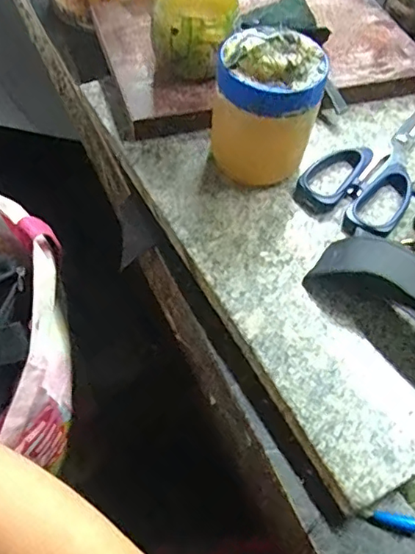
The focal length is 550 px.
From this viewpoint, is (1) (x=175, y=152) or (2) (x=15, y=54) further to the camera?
(2) (x=15, y=54)

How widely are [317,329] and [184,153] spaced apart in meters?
0.18

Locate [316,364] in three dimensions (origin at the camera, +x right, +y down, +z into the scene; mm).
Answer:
(69, 55, 342)

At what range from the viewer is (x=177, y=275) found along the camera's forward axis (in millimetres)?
401

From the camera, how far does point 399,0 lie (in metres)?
0.55

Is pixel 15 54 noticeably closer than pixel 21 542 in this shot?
No

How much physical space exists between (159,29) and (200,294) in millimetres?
215

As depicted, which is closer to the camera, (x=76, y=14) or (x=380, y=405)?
(x=380, y=405)

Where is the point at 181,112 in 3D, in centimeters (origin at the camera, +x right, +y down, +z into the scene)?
(-2.1, -13.3, 44.4)

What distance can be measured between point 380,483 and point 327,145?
0.27 meters

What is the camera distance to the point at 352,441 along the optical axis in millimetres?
315

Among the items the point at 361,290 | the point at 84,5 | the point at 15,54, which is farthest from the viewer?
the point at 15,54

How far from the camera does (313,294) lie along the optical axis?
1.220 feet

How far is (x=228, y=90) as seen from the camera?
0.37 metres

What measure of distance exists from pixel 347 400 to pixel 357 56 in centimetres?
32.5

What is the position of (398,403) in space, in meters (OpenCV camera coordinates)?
(0.115, 0.076, 0.329)

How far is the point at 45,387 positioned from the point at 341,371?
0.23m

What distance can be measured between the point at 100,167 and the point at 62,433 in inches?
9.95

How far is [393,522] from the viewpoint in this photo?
30.3 cm

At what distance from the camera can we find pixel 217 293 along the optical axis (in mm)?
367

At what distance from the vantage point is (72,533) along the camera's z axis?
0.28 meters

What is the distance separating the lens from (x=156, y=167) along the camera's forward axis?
43.3cm

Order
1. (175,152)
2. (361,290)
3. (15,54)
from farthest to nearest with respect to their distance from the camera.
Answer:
(15,54) → (175,152) → (361,290)
